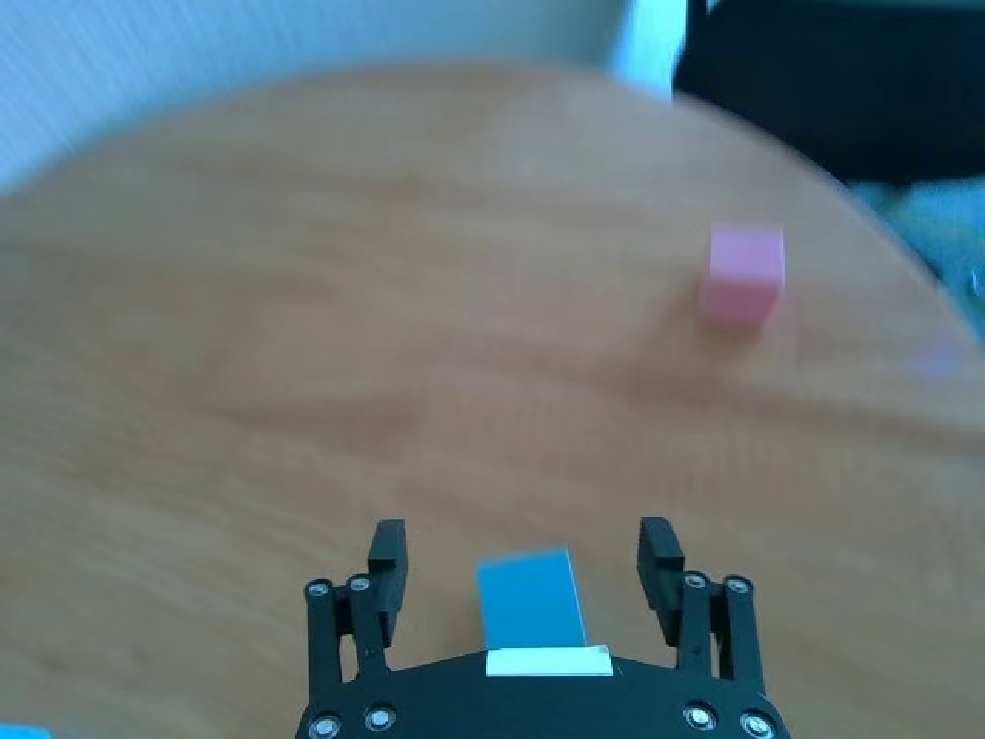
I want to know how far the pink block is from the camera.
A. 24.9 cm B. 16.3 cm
A
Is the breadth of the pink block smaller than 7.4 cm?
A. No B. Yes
B
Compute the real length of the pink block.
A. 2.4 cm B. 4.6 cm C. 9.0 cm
B
